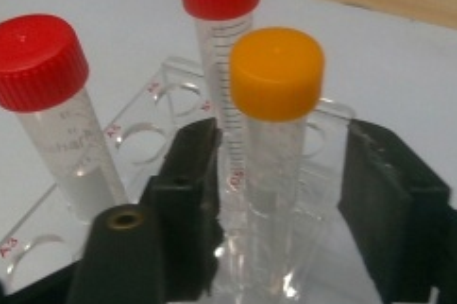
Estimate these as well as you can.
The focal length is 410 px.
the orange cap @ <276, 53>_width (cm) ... 1.9
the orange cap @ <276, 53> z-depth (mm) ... 87
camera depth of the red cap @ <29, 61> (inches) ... 3.1
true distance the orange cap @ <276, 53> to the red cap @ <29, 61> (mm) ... 49
